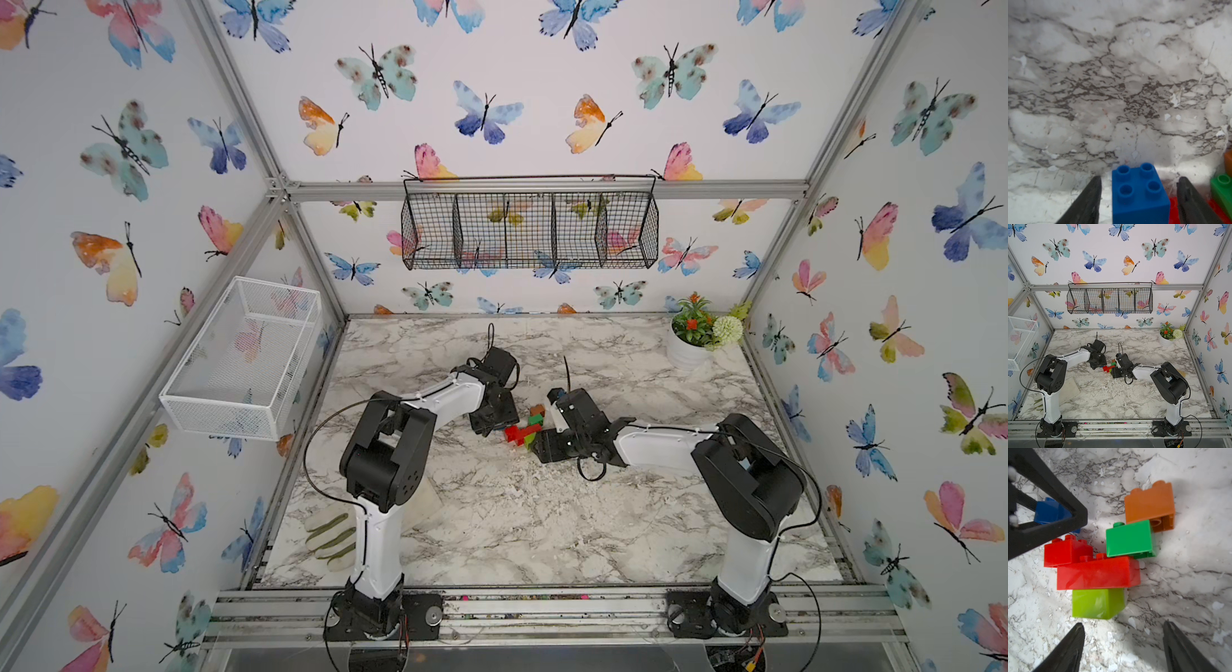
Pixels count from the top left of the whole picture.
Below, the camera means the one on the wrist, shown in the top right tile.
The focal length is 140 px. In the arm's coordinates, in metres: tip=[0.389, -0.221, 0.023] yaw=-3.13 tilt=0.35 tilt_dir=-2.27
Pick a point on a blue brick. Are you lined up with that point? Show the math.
Blue brick: at (1138, 191)
Spot straight below the gripper: (1138, 181)
Gap right in the image ≈ -0.004 m
Gap up in the image ≈ 0.006 m (as if seen from straight overhead; perspective puts the point's pixel below the landing spot)
Image right, in the arm's axes = (cos(yaw), sin(yaw)) = (cos(-3.13), sin(-3.13)) = (-1.000, -0.012)
Image up, in the arm's axes = (-sin(yaw), cos(yaw)) = (0.012, -1.000)
Move = gap right × image right + gap up × image up = -0.004 × (-1.000, -0.012) + 0.006 × (0.012, -1.000) = (0.004, -0.006) m
New position = tip + move = (0.389, -0.221) + (0.004, -0.006) = (0.393, -0.227) m
Distance to move = √(0.004² + (-0.006)²) = 0.007 m
Lined up (within 0.02 m)? 0.007 < 0.02, so yes
